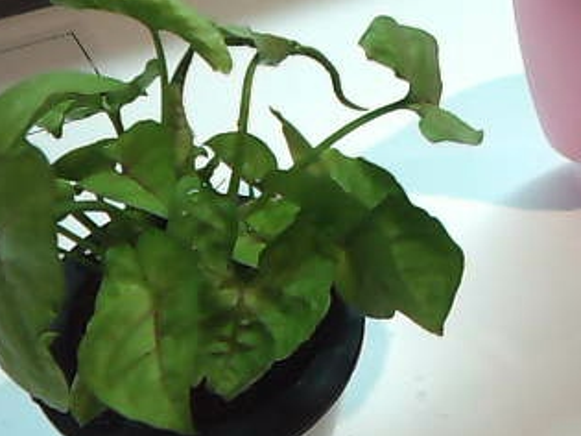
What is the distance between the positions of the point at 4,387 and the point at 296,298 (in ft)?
0.896

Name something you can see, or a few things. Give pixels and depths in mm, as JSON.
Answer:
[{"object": "potted plant", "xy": [216, 255], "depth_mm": 260}]

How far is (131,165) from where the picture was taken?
27.8 cm

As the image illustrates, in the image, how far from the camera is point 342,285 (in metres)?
0.274

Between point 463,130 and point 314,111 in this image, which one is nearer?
point 463,130

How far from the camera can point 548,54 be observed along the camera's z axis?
427mm

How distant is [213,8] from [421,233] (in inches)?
19.65

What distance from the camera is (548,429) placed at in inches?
17.42

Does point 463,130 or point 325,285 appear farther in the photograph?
point 463,130

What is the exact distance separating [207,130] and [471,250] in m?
0.211

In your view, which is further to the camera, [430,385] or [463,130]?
[430,385]

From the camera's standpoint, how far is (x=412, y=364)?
472mm

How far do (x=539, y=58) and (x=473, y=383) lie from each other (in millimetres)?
182

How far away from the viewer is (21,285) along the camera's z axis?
200mm

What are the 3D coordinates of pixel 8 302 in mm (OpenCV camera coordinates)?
(-66, 19, 205)

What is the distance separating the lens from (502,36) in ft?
2.256

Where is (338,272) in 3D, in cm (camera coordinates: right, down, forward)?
(1.6, 1.8, 27.1)

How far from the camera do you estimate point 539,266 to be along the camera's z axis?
51.7 centimetres
